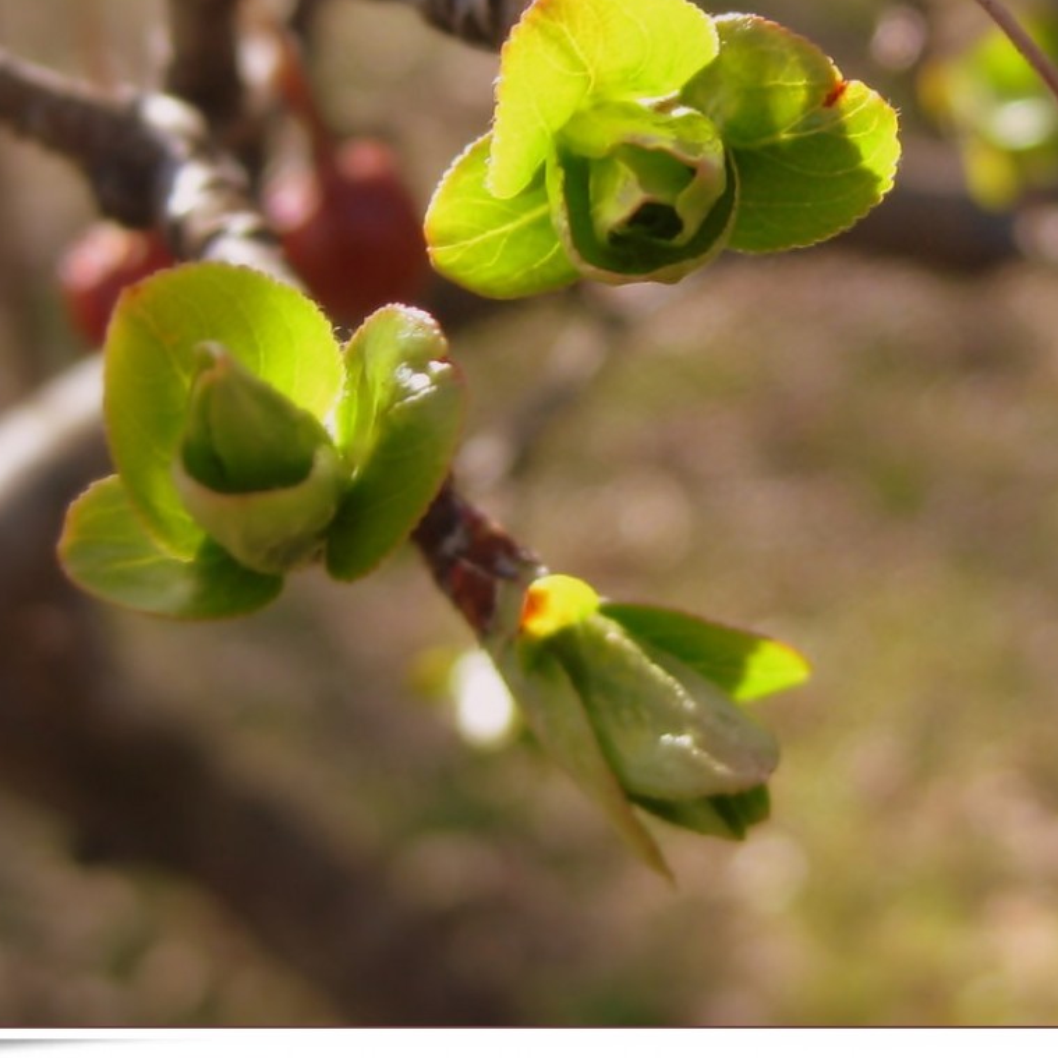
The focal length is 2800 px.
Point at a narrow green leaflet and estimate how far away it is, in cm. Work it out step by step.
Pixel: (647, 707)
Endpoints: (505, 611), (770, 798)
Apparent span = sqrt((770 - 505)^2 + (798 - 611)^2) = 324 px
Actual span: about 1.5 cm
Depth = focal length * actual span / apparent span = 2800 * 1.5 / 324 = 13.0 cm
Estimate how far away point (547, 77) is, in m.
0.13
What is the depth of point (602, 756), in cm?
12.6
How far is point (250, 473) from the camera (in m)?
0.13
